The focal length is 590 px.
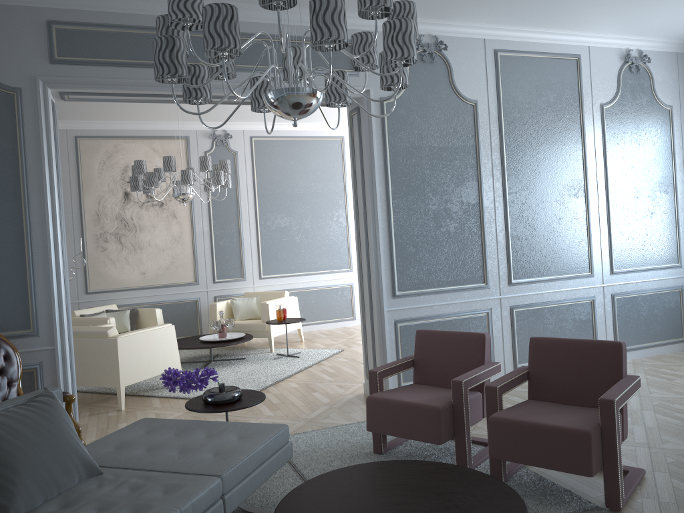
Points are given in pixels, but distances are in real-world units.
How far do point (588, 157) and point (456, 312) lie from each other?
1.78m

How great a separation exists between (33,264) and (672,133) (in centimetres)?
517

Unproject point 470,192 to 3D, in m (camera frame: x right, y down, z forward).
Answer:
(0.98, -0.41, 4.50)

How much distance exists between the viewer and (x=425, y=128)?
4376 mm

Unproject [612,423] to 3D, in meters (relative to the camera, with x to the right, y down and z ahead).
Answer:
(1.10, 0.72, 2.41)

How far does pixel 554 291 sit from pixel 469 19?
7.26 feet

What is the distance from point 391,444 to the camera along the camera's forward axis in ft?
10.8

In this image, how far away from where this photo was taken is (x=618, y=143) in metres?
5.03

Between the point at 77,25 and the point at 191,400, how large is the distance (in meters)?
2.31

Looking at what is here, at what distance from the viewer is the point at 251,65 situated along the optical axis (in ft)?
12.8

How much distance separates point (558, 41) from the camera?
4807 mm

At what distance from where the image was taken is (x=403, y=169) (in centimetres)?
430

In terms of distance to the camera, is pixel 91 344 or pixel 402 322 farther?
pixel 91 344

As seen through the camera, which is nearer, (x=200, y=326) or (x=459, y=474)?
(x=459, y=474)

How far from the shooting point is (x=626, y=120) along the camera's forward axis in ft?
16.6

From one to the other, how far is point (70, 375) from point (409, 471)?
2.24 metres

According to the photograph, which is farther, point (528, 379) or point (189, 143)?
point (189, 143)

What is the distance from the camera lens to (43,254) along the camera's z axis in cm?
346

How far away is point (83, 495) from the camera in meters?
2.02

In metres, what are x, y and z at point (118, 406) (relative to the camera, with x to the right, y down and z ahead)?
(-1.74, 1.25, 4.62)

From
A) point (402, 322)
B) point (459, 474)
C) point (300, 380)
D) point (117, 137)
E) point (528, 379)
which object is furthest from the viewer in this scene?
point (117, 137)

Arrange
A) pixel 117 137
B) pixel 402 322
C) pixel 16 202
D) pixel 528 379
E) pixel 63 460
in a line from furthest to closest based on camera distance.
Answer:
1. pixel 117 137
2. pixel 402 322
3. pixel 16 202
4. pixel 528 379
5. pixel 63 460

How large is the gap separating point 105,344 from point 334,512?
3.11 metres
